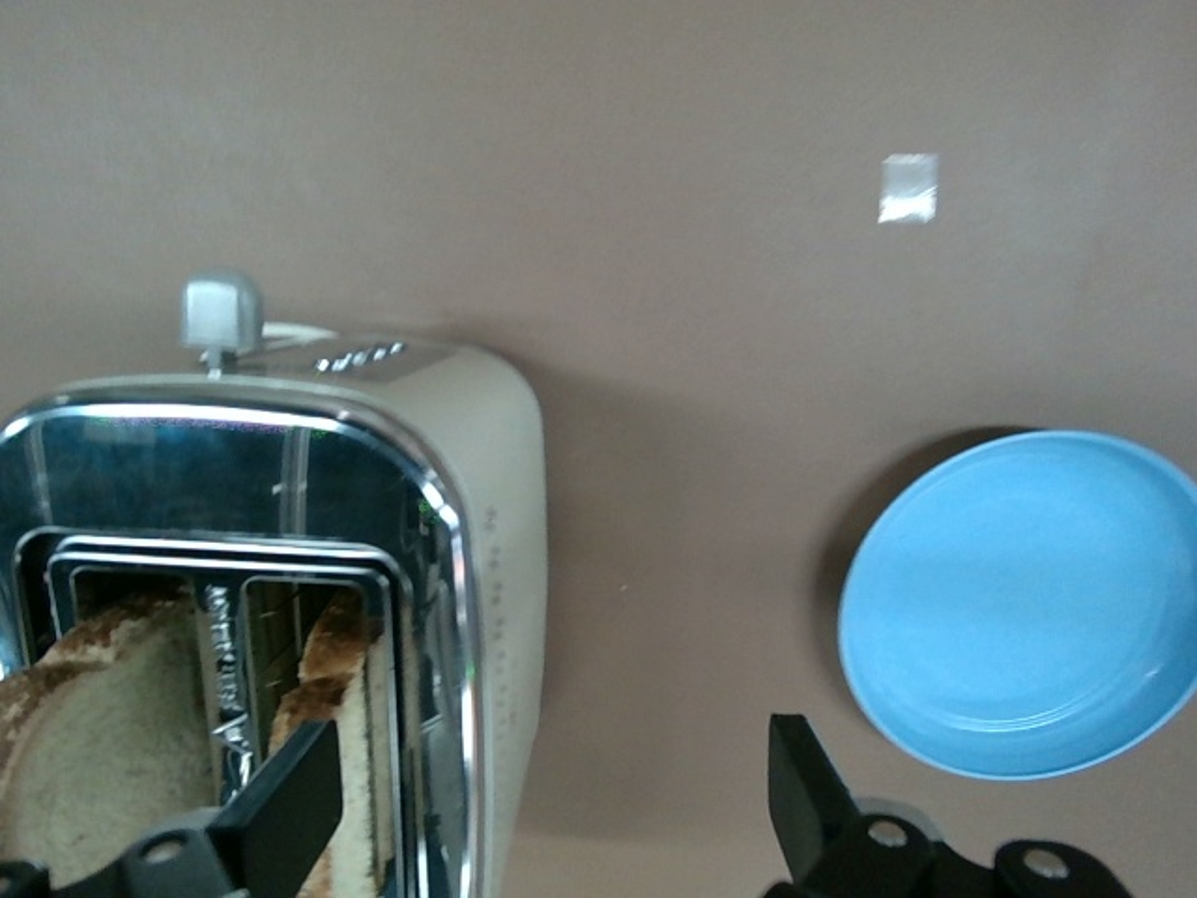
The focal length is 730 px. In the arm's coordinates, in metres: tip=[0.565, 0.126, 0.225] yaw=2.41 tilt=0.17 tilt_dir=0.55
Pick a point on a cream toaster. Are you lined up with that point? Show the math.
Cream toaster: pixel (498, 526)
Spot straight below the gripper: (605, 465)
Offset right in the image ≈ -0.030 m
Offset up in the image ≈ 0.016 m (measured in the arm's xy plane; from this camera angle, the point appears below the landing spot)
Image right, in the arm's axes = (cos(yaw), sin(yaw)) = (cos(2.41), sin(2.41)) = (-0.744, 0.668)
Image up, in the arm's axes = (-sin(yaw), cos(yaw)) = (-0.668, -0.744)
Move = offset right × image right + offset up × image up = -0.030 × (-0.744, 0.668) + 0.016 × (-0.668, -0.744) = (0.012, -0.032) m
New position = tip + move = (0.565, 0.126) + (0.012, -0.032) = (0.577, 0.094) m
Length of the move = √(0.012² + (-0.032)²) = 0.034 m
Lined up (within 0.02 m)? 0.034 ≥ 0.02, so no
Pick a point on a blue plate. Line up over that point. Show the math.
Blue plate: pixel (1029, 599)
Spot straight below the gripper: (605, 465)
Offset right in the image ≈ 0.229 m
Offset up in the image ≈ -0.077 m
Image right, in the arm's axes = (cos(yaw), sin(yaw)) = (cos(2.41), sin(2.41)) = (-0.744, 0.668)
Image up, in the arm's axes = (-sin(yaw), cos(yaw)) = (-0.668, -0.744)
Move = offset right × image right + offset up × image up = 0.229 × (-0.744, 0.668) + (-0.077) × (-0.668, -0.744) = (-0.119, 0.210) m
New position = tip + move = (0.565, 0.126) + (-0.119, 0.210) = (0.446, 0.336) m
Length of the move = √((-0.119)² + 0.210²) = 0.241 m
Lined up to begin with (within 0.02 m)? 0.241 ≥ 0.02, so no
